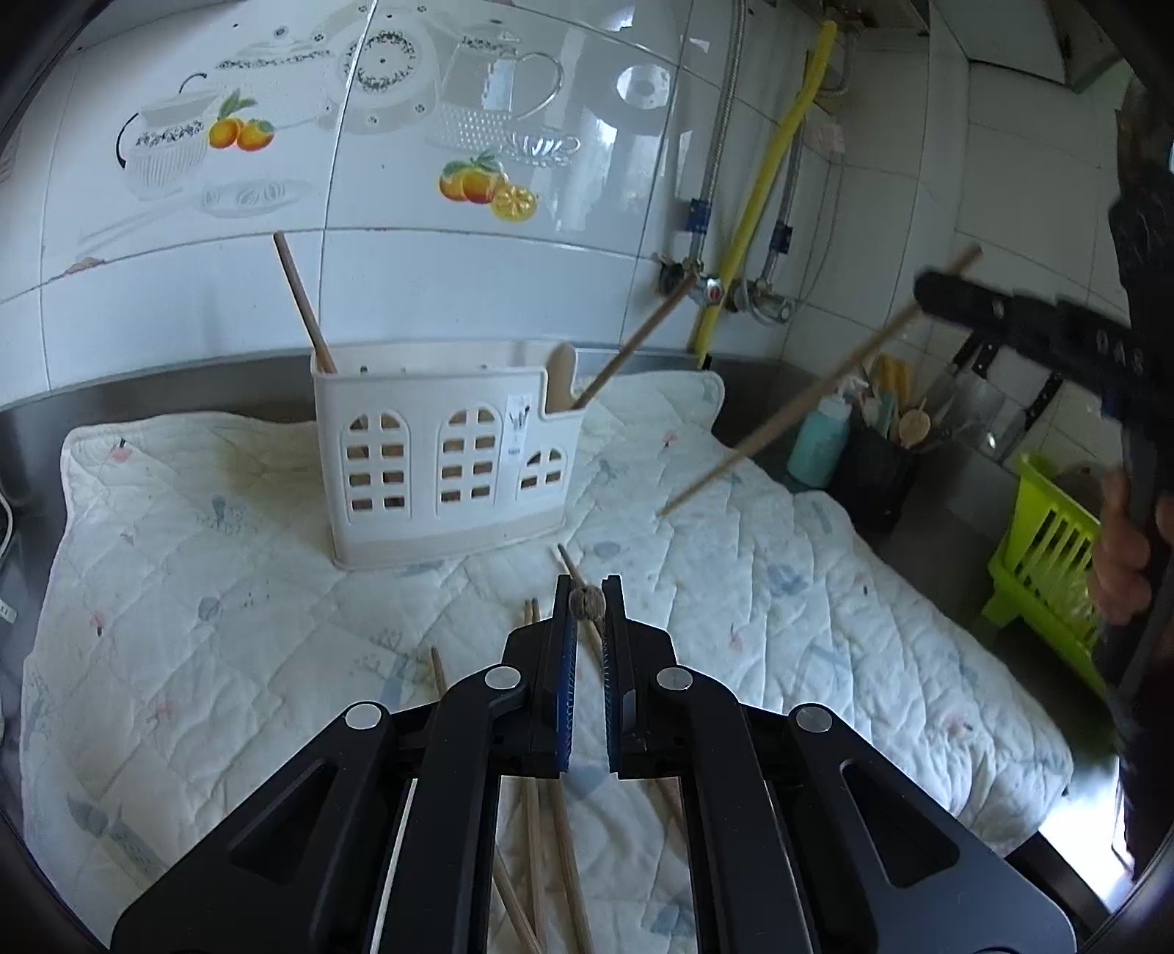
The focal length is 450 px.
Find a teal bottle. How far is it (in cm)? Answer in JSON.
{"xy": [819, 441], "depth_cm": 54.9}
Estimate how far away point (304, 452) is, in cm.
34.2
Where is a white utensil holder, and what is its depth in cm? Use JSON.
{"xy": [441, 470], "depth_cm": 28.4}
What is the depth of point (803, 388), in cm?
64.4
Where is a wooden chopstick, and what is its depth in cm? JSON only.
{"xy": [585, 606], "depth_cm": 11.9}
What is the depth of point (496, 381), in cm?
27.1
